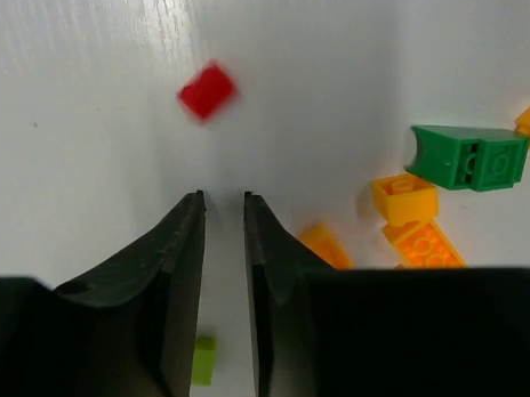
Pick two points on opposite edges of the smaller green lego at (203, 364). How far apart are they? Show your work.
Actual size ≈ 1.8 cm
Opposite edges: (201, 384), (206, 336)
Apparent size = √((206 - 201)² + (384 - 336)²) = 48 px
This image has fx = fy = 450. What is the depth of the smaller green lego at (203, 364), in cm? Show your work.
Depth = focal length × actual size / apparent size = 450 × 1.8 / 48 = 16.9 cm
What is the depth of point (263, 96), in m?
0.14
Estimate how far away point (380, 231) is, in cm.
15.5
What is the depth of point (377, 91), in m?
0.14
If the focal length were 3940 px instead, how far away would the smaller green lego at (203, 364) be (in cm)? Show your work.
Depth = focal length × actual size / apparent size = 3940 × 1.8 / 48 = 147.8 cm
